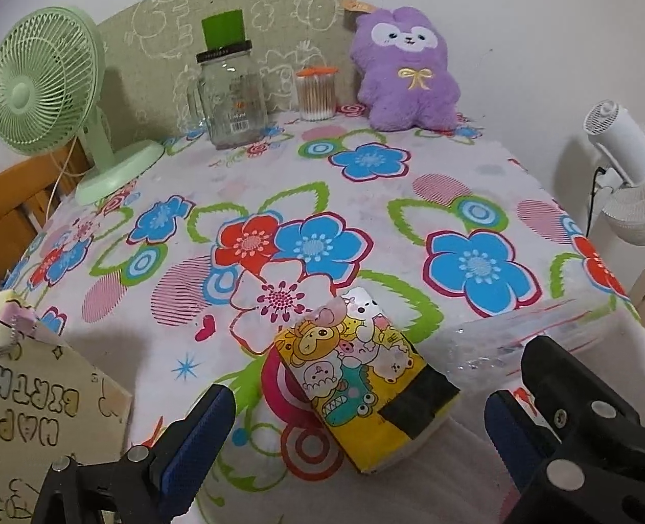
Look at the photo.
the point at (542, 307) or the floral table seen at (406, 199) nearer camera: the point at (542, 307)
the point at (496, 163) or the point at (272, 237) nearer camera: the point at (272, 237)
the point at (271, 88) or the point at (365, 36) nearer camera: the point at (365, 36)
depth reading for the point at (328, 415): 4in
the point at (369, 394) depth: 4in
